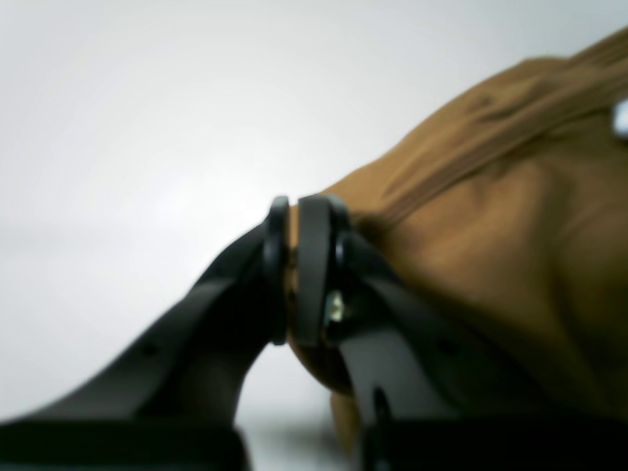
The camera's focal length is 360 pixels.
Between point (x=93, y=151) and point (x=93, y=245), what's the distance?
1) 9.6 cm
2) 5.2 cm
2)
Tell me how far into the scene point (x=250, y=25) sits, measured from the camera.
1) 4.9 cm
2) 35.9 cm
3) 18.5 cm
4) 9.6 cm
3)
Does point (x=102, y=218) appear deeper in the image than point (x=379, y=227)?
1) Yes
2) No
1)
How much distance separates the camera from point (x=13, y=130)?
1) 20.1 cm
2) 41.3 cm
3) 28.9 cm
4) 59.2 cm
1)
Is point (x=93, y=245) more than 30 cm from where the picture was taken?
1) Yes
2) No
2)
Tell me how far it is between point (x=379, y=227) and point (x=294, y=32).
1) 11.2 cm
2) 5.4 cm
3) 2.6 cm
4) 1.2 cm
1)
